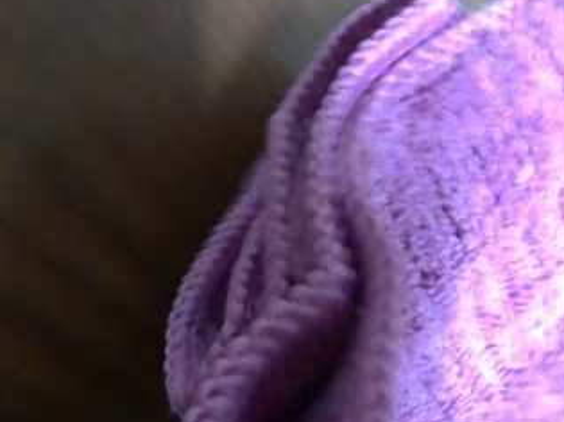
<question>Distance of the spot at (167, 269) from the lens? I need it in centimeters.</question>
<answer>Approx. 10.7 centimeters.</answer>
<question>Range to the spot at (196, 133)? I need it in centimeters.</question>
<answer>Approx. 11.4 centimeters.</answer>
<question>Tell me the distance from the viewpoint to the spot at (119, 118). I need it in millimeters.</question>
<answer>Approx. 100 millimeters.</answer>
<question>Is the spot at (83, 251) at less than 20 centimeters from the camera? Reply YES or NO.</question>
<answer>YES.</answer>
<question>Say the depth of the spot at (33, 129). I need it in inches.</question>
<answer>Approx. 3.5 inches.</answer>
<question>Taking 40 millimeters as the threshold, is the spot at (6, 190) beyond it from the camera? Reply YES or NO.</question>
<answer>YES.</answer>
